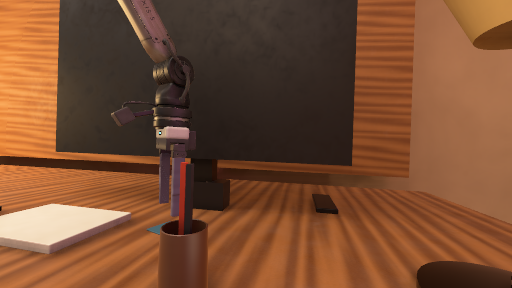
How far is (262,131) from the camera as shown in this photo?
0.535 meters

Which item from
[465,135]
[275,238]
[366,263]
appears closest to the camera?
[366,263]

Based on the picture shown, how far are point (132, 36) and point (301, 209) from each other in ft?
2.117

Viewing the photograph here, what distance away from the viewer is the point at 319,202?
24.77 inches

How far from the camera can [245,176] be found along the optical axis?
1260 mm

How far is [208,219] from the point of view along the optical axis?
0.501 m

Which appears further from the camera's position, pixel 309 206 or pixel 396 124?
pixel 396 124

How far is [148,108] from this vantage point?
1.932 ft

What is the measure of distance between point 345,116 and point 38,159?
1.962 metres

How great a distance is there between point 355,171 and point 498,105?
0.764m

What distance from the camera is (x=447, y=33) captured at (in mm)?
1081

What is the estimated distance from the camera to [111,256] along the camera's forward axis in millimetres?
331

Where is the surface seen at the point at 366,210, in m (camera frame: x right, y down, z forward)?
(0.301, 0.181, 0.611)

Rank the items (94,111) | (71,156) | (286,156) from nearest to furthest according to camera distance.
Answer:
(286,156) < (94,111) < (71,156)

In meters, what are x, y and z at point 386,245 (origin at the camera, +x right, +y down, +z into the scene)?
(0.232, 0.180, 0.398)

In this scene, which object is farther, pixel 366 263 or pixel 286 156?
pixel 286 156

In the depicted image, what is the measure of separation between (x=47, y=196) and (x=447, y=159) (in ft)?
5.205

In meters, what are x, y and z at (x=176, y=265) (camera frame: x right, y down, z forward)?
(-0.078, 0.120, 0.221)

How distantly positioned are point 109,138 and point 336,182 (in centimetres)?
101.7

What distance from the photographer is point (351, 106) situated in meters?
0.499

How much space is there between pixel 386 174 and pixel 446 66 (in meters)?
0.638

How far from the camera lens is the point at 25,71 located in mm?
1286

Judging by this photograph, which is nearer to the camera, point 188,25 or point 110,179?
point 188,25
